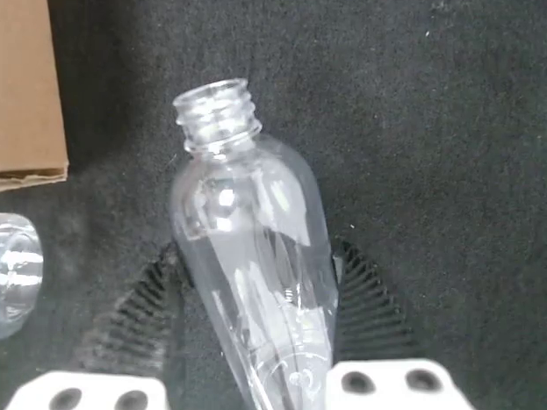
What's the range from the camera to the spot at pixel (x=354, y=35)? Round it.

15 cm

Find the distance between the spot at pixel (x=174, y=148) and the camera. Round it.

15 cm

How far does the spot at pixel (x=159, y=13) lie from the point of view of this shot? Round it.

14 cm

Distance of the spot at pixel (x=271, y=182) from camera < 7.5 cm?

Nope

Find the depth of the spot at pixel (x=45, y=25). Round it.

13 cm

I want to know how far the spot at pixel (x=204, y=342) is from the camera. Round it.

16 cm

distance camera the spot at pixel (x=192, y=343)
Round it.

16 cm

